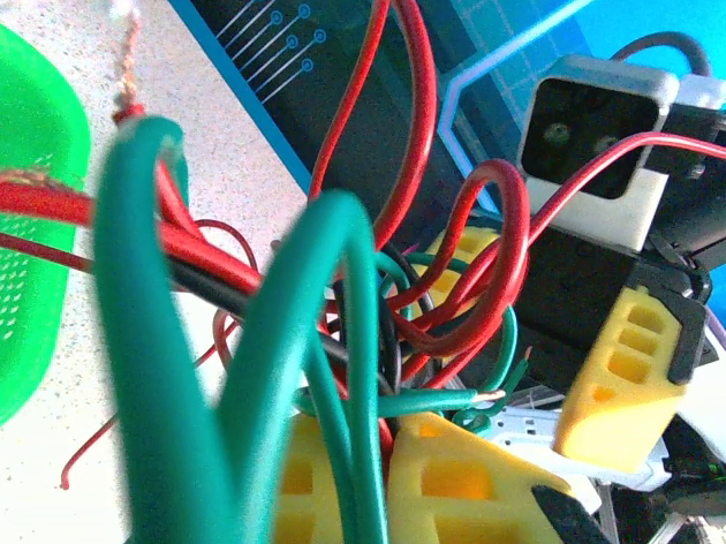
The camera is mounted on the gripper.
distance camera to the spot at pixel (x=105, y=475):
31.8 cm
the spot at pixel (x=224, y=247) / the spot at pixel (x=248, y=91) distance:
29.3 cm
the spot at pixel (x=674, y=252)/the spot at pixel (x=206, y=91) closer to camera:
The spot at pixel (x=674, y=252)
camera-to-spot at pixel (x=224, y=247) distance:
49.6 cm
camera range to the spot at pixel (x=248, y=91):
66.2 cm
